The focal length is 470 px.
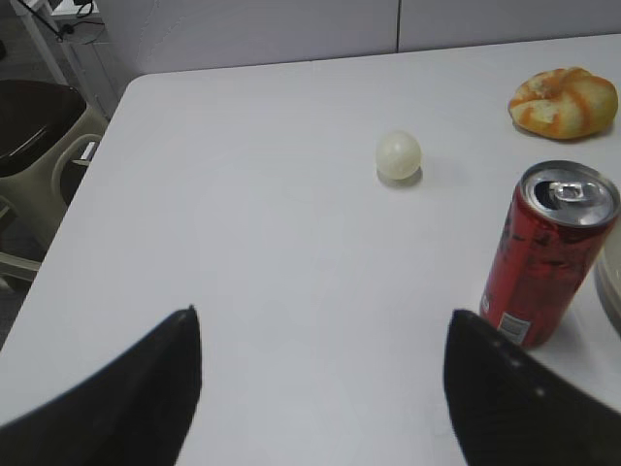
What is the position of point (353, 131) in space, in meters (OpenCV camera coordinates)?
(0.048, -0.104, 0.571)

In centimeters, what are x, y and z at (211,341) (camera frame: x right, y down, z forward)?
(-8.5, 10.2, 39.7)

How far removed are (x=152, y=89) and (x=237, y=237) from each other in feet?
1.046

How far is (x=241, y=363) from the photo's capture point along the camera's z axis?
382mm

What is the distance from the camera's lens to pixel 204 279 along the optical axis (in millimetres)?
441

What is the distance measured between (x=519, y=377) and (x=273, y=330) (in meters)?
0.327

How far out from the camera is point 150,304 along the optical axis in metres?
0.427

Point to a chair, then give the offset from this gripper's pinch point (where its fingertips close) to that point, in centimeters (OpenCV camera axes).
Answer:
(39, 146), offset (-64.6, -20.3, 101.0)

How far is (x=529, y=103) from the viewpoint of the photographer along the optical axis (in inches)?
20.61

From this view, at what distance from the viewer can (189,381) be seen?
4.34 inches

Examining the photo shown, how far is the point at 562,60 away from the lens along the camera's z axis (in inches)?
24.88

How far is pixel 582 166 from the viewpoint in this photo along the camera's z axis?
0.293m

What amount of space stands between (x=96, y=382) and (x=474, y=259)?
1.292 ft

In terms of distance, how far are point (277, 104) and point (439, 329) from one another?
0.368 m

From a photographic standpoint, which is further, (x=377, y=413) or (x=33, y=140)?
(x=33, y=140)

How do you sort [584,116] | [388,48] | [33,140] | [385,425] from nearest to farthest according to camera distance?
1. [385,425]
2. [584,116]
3. [388,48]
4. [33,140]

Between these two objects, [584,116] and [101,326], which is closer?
[101,326]

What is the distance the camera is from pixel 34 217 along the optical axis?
3.622ft
